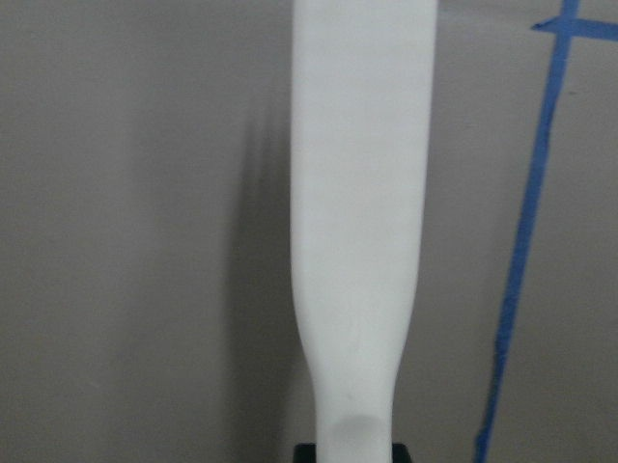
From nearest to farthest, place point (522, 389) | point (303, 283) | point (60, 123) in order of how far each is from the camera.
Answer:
point (303, 283), point (60, 123), point (522, 389)

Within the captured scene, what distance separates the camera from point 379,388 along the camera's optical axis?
0.120 m

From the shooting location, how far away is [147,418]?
0.295 metres

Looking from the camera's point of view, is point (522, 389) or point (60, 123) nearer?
point (60, 123)

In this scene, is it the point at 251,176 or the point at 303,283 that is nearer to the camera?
the point at 303,283

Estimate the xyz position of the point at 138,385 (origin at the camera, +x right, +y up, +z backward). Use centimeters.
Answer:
(-11.2, -10.2, -29.2)

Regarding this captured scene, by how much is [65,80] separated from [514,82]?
27.2cm

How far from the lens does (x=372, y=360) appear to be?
119 millimetres

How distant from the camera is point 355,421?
11.9 cm

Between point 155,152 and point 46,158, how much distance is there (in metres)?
0.067

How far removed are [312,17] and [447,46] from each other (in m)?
0.187

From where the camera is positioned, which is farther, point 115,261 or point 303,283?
point 115,261

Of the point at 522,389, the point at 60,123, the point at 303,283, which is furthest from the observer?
the point at 522,389

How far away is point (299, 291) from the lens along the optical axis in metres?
0.120

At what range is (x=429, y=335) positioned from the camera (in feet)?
0.953

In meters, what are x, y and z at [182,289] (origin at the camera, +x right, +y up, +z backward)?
(-0.082, -0.038, -0.286)

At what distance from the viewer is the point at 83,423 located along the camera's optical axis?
0.294m

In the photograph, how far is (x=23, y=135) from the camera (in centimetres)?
27.2

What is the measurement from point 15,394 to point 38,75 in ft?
0.670

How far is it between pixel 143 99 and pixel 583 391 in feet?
1.112

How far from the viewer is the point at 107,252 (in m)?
0.283

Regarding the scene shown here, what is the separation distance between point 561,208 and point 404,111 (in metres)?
0.214

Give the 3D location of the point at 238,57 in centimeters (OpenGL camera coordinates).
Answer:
(-4.3, 10.4, -26.8)
